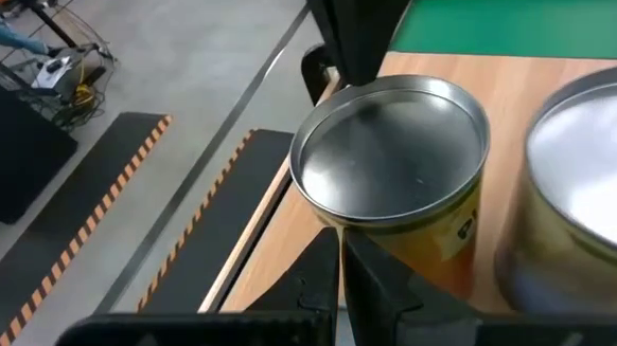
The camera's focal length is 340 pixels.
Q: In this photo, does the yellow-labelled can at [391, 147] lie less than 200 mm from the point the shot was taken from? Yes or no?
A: Yes
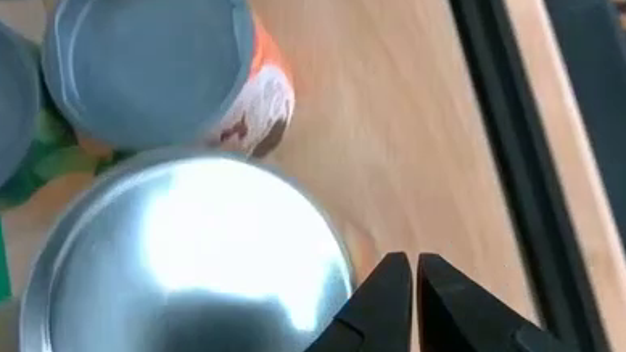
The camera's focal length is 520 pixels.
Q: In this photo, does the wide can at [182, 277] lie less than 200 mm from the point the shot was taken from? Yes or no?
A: Yes
